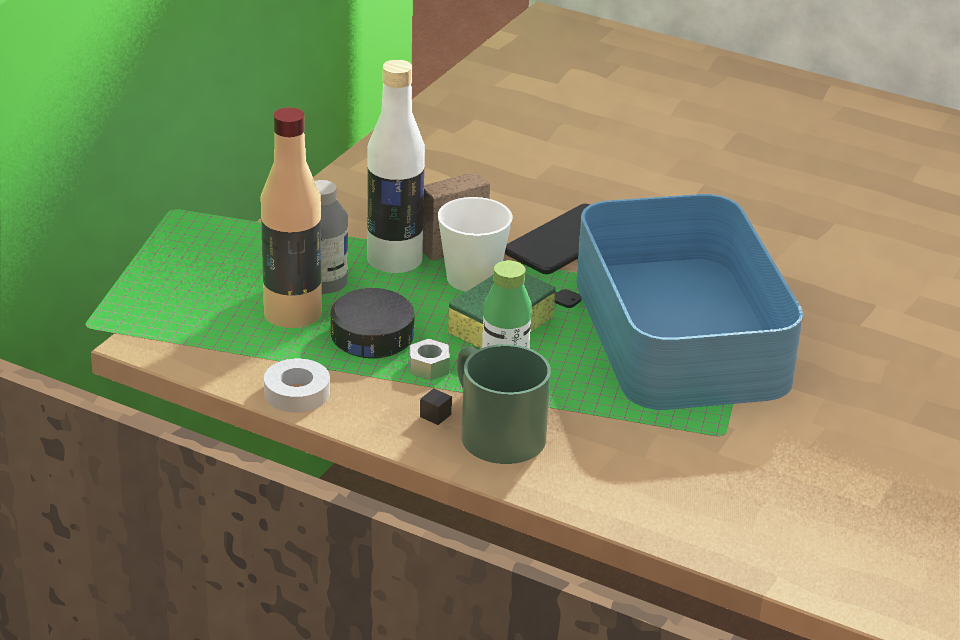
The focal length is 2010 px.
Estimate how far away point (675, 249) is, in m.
2.19
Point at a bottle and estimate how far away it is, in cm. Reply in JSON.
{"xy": [291, 229], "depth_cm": 200.0}
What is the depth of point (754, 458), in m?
1.91
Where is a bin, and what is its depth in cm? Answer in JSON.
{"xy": [687, 293], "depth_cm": 214.1}
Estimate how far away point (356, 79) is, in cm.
279.3
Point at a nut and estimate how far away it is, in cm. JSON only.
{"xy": [429, 359], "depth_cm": 199.1}
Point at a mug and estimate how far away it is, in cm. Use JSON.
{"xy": [504, 414], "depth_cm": 185.8}
